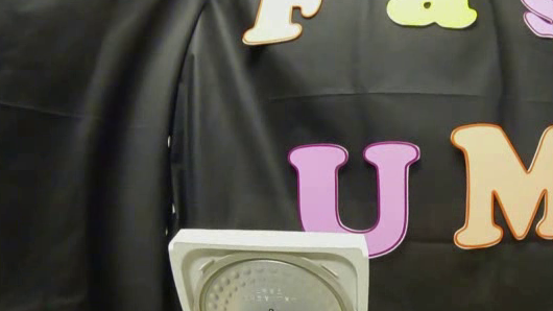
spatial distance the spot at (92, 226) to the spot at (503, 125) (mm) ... 884
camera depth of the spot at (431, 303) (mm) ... 602
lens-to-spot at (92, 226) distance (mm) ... 591
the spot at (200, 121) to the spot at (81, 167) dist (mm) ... 333
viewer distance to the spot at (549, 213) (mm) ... 521
